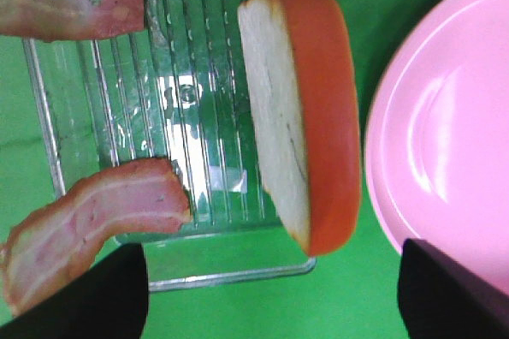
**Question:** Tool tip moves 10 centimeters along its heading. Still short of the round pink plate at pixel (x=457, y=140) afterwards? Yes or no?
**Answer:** Yes.

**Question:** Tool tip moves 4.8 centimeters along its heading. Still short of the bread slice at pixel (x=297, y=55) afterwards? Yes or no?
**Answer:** No.

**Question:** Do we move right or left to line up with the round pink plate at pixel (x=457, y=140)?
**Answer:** Right.

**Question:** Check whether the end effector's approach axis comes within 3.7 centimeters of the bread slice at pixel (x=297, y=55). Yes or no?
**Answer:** No.

